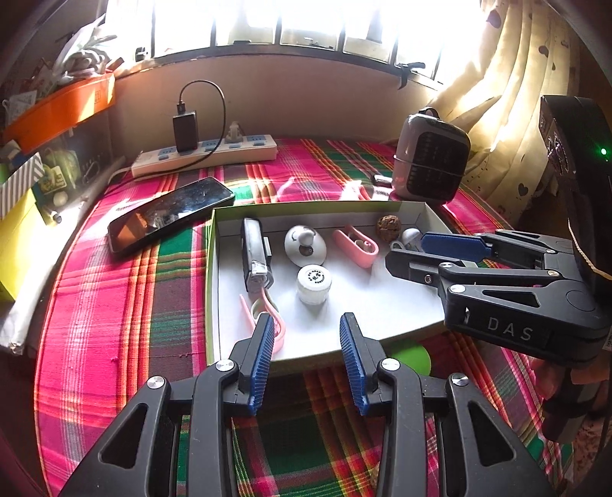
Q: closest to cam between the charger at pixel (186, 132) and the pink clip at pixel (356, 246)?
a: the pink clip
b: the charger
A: a
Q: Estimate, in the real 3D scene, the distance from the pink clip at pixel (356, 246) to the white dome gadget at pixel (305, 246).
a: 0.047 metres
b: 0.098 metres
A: a
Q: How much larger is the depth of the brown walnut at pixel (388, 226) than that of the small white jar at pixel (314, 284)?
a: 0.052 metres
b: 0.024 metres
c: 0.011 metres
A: a
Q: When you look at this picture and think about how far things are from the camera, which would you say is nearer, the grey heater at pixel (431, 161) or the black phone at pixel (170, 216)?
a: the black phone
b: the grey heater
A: a
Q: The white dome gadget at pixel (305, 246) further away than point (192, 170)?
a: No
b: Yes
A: a
